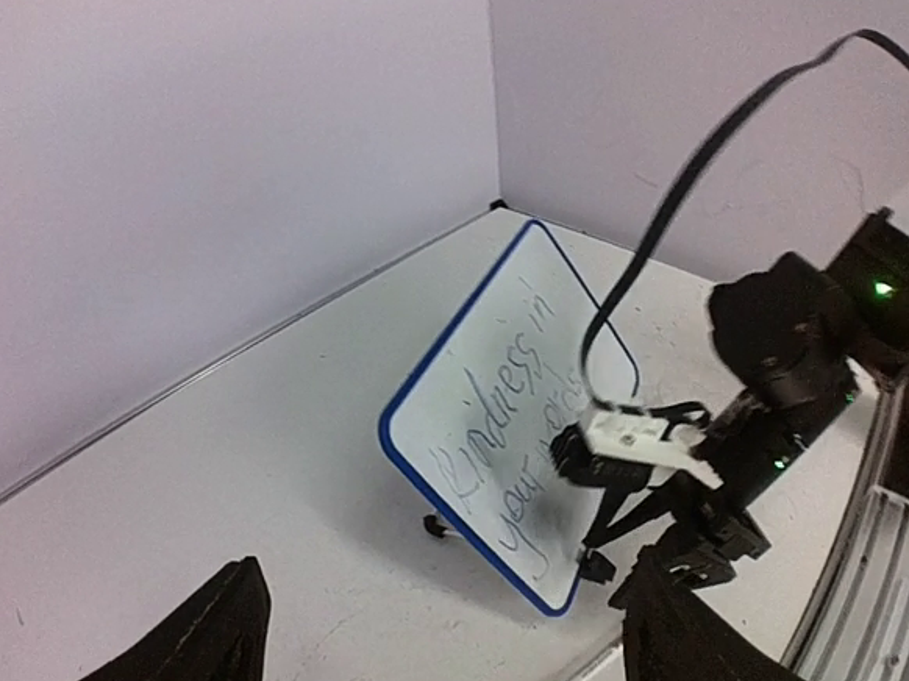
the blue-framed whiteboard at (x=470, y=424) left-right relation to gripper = right
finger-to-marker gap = 33.2 centimeters
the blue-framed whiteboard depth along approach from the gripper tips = 21.9 centimeters
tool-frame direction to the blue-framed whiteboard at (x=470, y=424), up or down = down
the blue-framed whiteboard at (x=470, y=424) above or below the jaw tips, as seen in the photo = above
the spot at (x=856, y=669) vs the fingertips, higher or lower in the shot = lower
